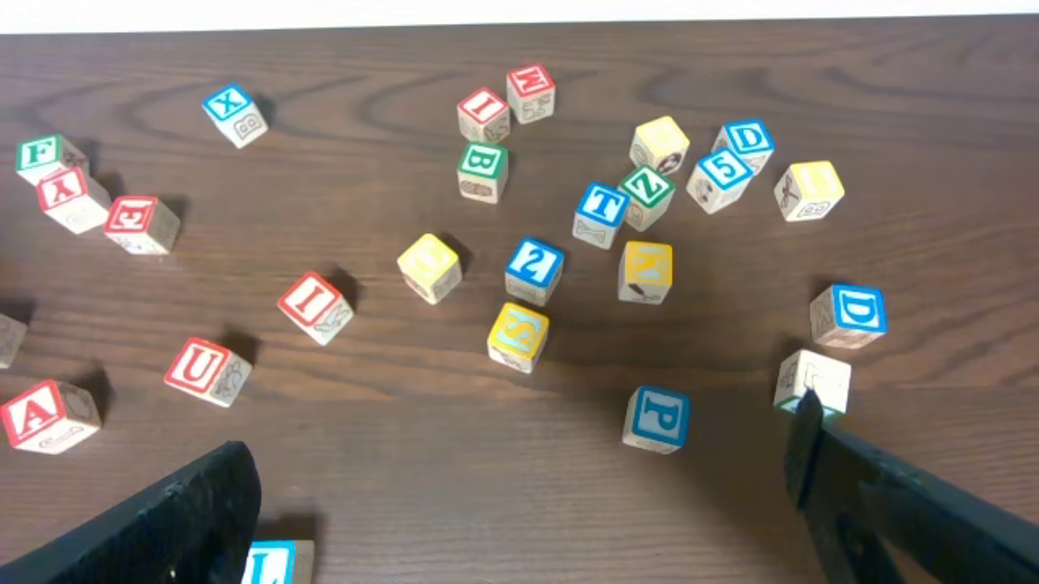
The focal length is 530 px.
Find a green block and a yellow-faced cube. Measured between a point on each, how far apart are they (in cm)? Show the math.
Green block: pixel (484, 156), depth ≈ 38.1 cm
Yellow-faced cube: pixel (431, 266), depth ≈ 34.2 cm
Difference across the image ≈ 8.8 cm
Depth difference = 38.1 - 34.2 = 3.9 cm
Straight-line distance = √(difference across the image² + depth difference²) = √(8.8² + 3.9²) = 9.6 cm
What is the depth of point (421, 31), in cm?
48.5
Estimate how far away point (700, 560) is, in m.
0.294
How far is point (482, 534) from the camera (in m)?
0.300
